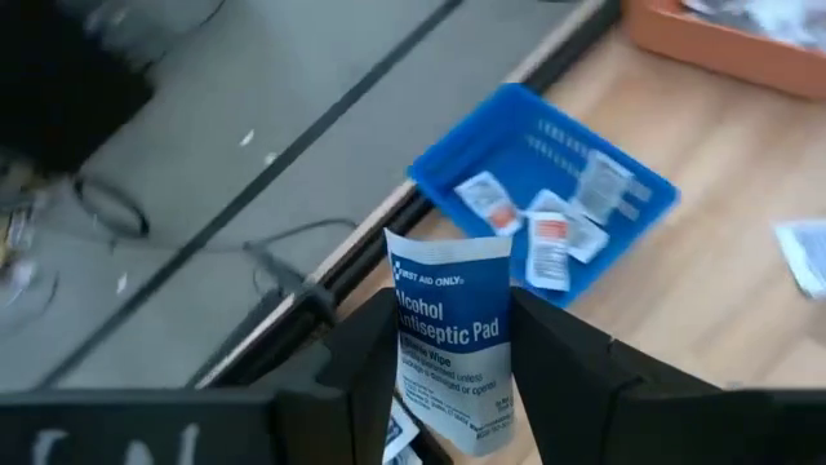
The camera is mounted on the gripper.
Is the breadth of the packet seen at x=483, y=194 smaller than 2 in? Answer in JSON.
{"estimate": true}
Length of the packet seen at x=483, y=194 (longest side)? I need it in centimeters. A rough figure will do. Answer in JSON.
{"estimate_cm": 6}
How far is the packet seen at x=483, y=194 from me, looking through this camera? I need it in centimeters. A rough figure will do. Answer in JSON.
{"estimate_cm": 35}
